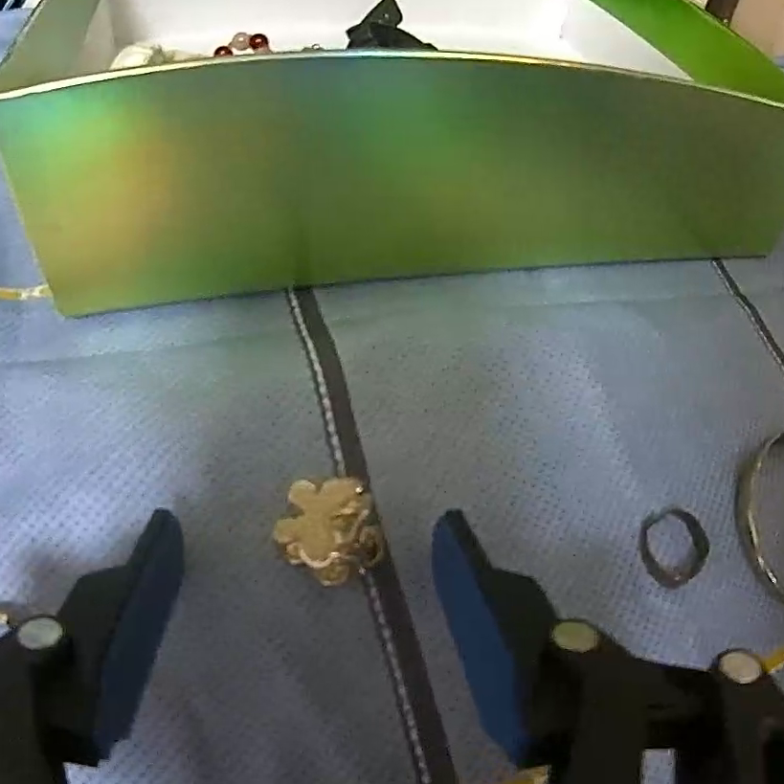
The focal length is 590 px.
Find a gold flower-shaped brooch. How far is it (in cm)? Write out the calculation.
Pixel: (329, 544)
Edge pixels: (273, 536), (379, 527)
Apparent size = √((379 - 273)² + (536 - 527)²) = 106 px
Real size ≈ 2.4 cm
Depth = focal length × real size / apparent size = 590 × 2.4 / 106 = 13.4 cm
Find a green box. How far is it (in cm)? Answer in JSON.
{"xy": [400, 176], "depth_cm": 14.0}
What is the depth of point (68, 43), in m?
0.171
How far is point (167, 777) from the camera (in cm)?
9.7
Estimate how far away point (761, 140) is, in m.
0.140
